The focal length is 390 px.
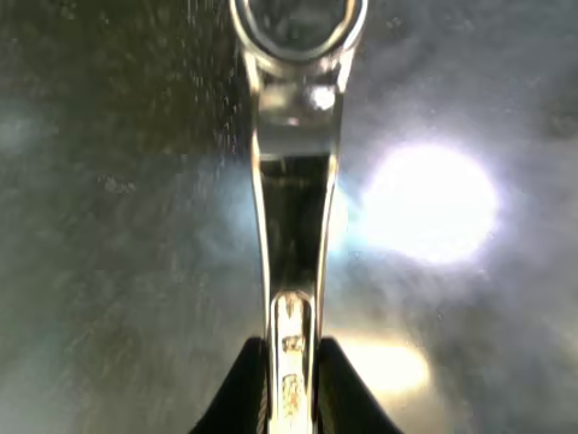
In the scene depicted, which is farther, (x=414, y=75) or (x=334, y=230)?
(x=334, y=230)

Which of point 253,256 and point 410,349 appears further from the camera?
point 410,349

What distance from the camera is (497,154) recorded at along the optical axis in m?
0.18

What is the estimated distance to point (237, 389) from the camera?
7.2 centimetres

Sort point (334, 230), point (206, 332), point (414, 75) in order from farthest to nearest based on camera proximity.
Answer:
point (206, 332) → point (334, 230) → point (414, 75)

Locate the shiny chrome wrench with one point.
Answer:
[293,217]

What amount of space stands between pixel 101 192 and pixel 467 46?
0.559 ft

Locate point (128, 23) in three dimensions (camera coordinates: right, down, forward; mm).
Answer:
(-63, -76, 152)

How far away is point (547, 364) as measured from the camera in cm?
22.3

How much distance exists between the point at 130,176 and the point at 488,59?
0.16 m

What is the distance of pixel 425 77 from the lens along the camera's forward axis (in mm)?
163

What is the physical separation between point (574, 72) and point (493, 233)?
7.6cm

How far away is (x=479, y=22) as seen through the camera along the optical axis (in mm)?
156

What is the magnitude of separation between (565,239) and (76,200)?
23.7 centimetres

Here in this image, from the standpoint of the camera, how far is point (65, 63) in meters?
0.16

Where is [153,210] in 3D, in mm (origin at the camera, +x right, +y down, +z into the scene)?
(-64, -3, 182)

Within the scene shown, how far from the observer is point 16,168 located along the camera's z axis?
173mm

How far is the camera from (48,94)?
0.16 m
